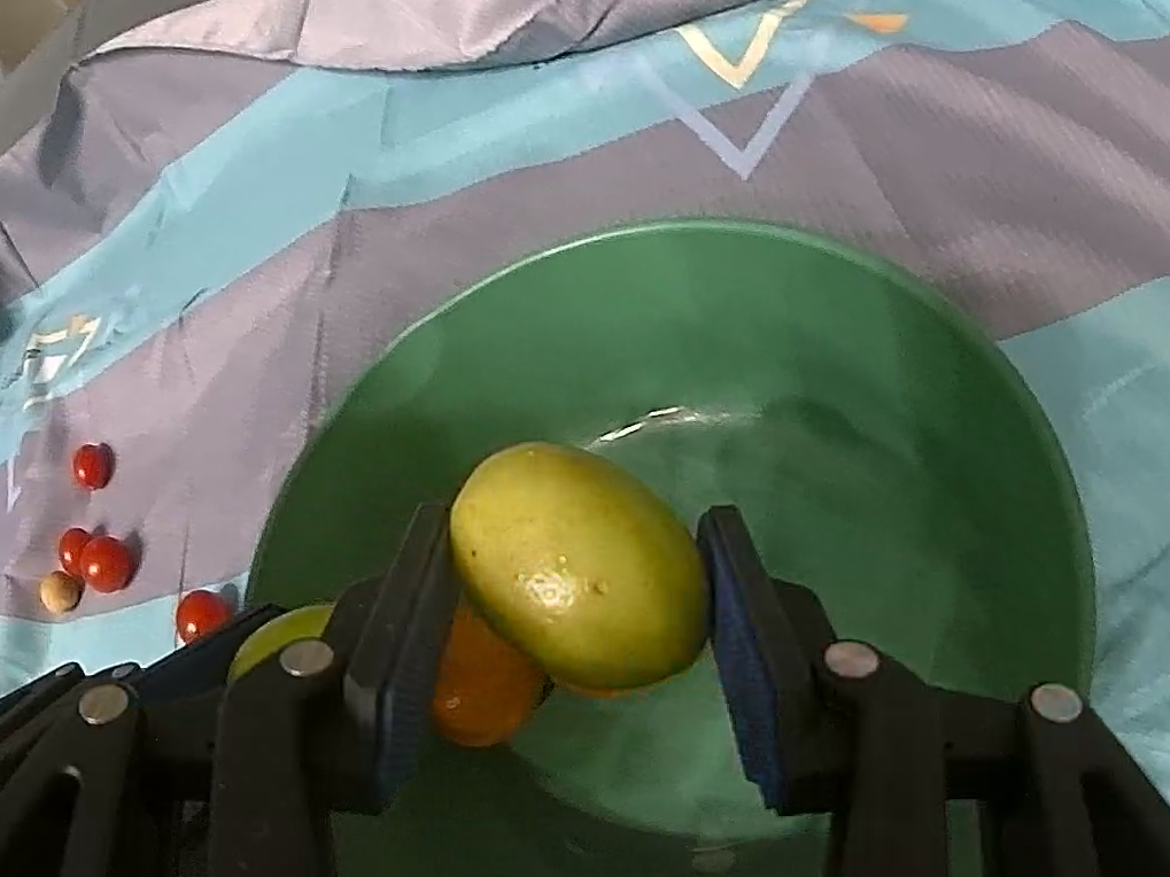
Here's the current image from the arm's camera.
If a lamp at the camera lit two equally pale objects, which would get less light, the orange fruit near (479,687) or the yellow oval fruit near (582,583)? the orange fruit
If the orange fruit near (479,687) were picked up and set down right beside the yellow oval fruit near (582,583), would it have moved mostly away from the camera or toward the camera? toward the camera
